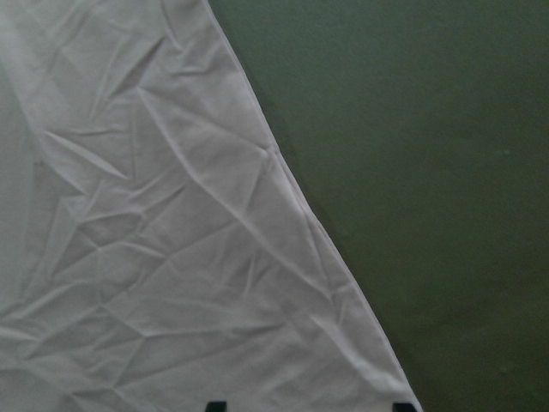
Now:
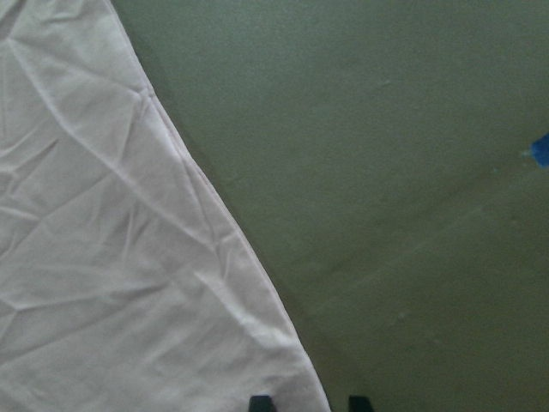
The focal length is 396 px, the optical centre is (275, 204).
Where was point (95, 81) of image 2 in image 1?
[221, 134]
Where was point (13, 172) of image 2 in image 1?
[142, 213]
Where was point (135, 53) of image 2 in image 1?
[259, 109]
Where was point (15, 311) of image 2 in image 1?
[143, 337]
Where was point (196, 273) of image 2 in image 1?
[312, 317]
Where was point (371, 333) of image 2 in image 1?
[475, 384]
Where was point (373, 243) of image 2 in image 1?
[482, 303]
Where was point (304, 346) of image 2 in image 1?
[414, 391]
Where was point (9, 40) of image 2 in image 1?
[138, 89]
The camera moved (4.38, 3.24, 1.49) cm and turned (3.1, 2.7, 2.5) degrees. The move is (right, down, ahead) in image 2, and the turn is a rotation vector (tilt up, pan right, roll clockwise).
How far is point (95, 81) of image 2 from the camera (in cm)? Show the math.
In image 1: (221, 134)
Lens distortion: small
Corrected for the turn = (221, 134) rotated by (-3.1, -2.7, -2.5) degrees = (200, 158)
Parallax in x = 200 − 95 = 105 px
Pixels from centre = 200 − 275 = -75 px
Depth = (focal length × move right − pixels from centre × move ahead) ÷ parallax = (396 × 4.38 − (-75) × 1.49) ÷ 105 = (1734.48 − (-111.75)) ÷ 105 = 1846.23 ÷ 105 = 17.6 cm
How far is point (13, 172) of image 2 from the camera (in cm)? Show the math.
In image 1: (142, 213)
Lens distortion: small
Corrected for the turn = (142, 213) rotated by (-3.1, -2.7, -2.5) degrees = (121, 241)
Parallax in x = 121 − 13 = 108 px
Pixels from centre = 121 − 275 = -154 px
Depth = (focal length × move right − pixels from centre × move ahead) ÷ parallax = (396 × 4.38 − (-154) × 1.49) ÷ 108 = (1734.48 − (-229.46)) ÷ 108 = 1963.94 ÷ 108 = 18.2 cm
